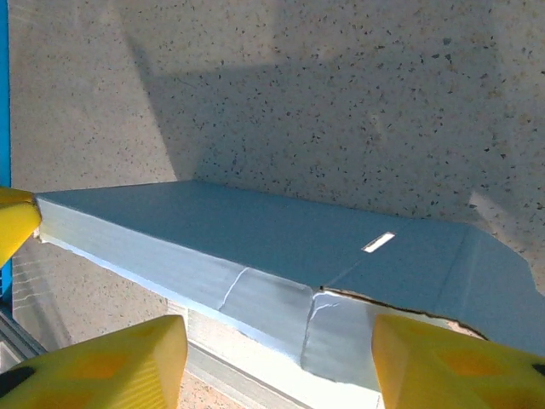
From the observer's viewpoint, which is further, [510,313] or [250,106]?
[250,106]

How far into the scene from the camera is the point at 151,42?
0.325 meters

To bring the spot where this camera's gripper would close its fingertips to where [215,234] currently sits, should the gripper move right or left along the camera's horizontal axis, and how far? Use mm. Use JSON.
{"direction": "left", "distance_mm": 27}

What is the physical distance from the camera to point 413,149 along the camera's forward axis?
20.5 centimetres

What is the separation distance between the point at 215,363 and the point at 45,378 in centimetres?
28.1

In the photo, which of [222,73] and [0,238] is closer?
[0,238]

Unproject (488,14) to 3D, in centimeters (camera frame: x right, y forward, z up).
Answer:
(11.6, 17.8, 10.5)

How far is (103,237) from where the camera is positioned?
16.3 centimetres

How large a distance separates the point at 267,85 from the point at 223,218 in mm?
130

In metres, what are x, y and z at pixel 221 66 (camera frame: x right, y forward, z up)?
(-0.044, 0.280, 0.120)

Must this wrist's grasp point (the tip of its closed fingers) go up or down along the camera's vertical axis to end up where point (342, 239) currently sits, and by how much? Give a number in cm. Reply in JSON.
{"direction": "up", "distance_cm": 2.0}

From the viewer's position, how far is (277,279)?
11.0 cm

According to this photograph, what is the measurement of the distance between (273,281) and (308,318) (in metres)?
0.016

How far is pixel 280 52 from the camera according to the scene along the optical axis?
0.816 feet

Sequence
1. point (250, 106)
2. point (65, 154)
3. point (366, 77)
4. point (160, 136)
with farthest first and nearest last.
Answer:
point (65, 154) > point (160, 136) > point (250, 106) > point (366, 77)

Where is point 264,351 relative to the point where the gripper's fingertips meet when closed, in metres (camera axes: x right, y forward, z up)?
(-0.009, 0.190, -0.088)

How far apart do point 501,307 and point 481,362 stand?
5.3 centimetres

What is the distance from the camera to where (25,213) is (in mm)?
193

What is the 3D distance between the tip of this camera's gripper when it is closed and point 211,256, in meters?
0.043

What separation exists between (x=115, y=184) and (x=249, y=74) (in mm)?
214

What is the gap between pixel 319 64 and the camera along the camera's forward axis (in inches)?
9.17

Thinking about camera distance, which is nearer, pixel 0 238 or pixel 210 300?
pixel 210 300

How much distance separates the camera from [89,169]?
406 mm

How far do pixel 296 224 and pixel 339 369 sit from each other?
85 millimetres

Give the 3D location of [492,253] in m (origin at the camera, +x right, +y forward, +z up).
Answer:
(0.106, 0.159, -0.022)

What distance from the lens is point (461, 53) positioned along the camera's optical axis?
0.612 ft

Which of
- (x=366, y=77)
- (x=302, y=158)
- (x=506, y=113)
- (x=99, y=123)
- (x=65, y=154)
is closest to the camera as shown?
(x=506, y=113)
